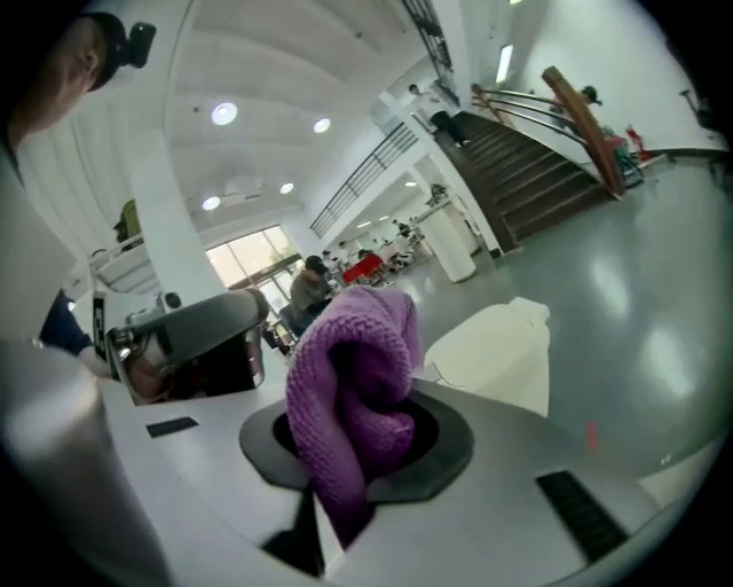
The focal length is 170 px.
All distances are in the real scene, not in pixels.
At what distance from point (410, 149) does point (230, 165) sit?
535.0 centimetres

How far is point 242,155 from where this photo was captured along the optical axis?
359.9cm

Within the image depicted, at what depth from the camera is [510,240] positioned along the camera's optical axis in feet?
4.339

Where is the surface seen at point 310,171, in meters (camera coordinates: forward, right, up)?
(6.098, -2.180, 4.821)

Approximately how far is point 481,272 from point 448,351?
1.426 meters

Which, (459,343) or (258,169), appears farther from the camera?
(258,169)

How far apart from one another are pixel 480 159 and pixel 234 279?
24.392ft

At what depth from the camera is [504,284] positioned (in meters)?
1.064

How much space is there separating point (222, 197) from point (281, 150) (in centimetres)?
237.3

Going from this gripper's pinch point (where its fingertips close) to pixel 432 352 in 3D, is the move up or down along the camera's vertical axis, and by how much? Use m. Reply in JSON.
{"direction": "down", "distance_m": 0.118}

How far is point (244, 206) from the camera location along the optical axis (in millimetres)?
5162

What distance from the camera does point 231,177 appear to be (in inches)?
156.06

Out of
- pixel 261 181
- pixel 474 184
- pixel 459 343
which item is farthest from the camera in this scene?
pixel 261 181

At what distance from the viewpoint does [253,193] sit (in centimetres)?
476.2

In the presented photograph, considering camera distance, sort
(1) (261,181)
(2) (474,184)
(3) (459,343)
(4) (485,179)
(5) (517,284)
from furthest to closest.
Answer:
1. (1) (261,181)
2. (4) (485,179)
3. (2) (474,184)
4. (5) (517,284)
5. (3) (459,343)

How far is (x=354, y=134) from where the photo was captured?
487.9cm

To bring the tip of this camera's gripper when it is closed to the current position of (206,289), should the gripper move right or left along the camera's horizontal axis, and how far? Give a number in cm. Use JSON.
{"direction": "left", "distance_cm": 68.7}

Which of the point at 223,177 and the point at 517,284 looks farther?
the point at 223,177

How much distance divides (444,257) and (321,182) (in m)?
6.786

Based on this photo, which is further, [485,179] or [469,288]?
[485,179]

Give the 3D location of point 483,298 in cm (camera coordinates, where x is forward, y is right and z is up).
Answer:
(110.2, 86.1, -6.6)

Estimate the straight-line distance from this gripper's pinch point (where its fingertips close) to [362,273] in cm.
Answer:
390.9

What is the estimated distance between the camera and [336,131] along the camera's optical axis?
187.66 inches

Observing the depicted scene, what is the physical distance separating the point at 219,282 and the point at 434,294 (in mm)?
1787

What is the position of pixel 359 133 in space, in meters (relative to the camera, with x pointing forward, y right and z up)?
(4.810, -0.186, 5.424)

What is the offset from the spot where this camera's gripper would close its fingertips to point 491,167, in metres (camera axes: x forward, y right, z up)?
(1.754, 1.857, 1.818)

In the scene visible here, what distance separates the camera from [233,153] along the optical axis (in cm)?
333.0
